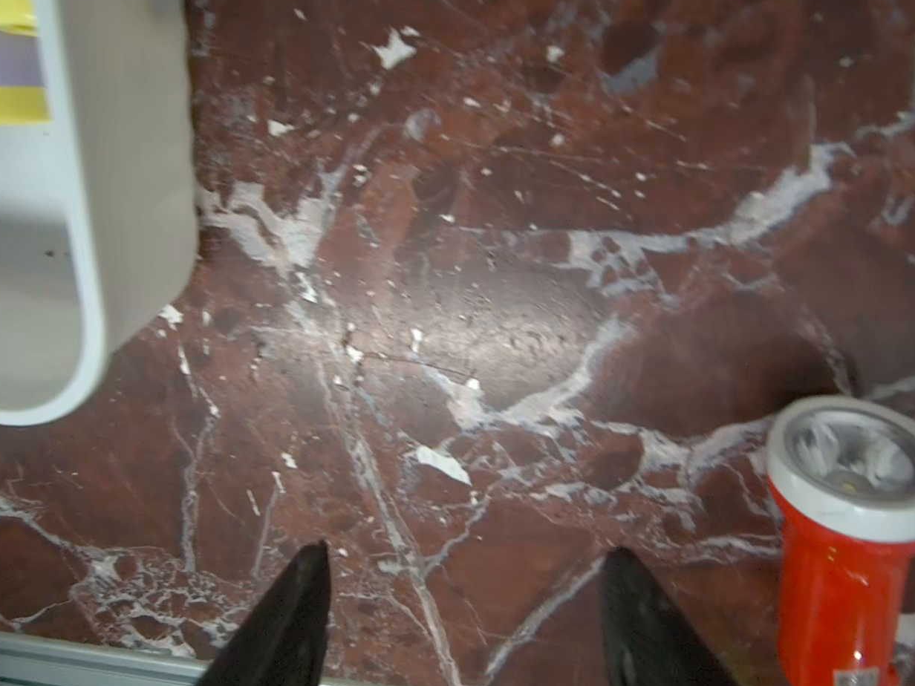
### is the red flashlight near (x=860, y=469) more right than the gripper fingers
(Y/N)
Y.

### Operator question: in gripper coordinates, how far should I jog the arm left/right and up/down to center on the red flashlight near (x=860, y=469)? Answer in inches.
Right 5.0 inches, down 1.3 inches.

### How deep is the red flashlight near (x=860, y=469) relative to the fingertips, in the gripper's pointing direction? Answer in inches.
2.2 inches.

